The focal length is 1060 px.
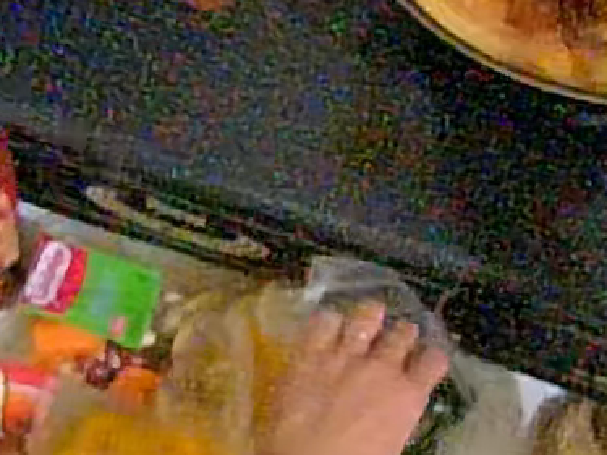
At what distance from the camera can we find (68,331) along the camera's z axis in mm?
706

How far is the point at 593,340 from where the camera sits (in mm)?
661

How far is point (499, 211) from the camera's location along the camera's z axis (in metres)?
0.68

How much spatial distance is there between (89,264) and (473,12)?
30.2 cm

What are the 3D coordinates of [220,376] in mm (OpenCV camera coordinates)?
(-51, 94, 679)

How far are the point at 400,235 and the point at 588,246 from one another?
0.12m

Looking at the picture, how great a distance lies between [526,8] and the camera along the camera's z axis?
0.66m

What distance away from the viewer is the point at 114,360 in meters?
0.70

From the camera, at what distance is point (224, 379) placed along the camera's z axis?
0.68 m

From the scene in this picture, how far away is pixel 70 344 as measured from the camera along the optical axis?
703mm

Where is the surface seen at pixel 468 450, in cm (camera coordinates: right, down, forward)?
(10.3, 14.0, 65.5)

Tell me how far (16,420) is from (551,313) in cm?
34.0

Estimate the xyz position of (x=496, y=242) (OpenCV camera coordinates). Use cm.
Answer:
(12.6, 1.0, 68.5)

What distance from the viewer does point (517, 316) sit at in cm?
68.1

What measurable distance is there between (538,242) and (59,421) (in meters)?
0.32

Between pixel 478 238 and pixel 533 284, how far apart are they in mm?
47

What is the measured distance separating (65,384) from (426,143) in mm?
278

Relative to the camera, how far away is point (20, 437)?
670 mm
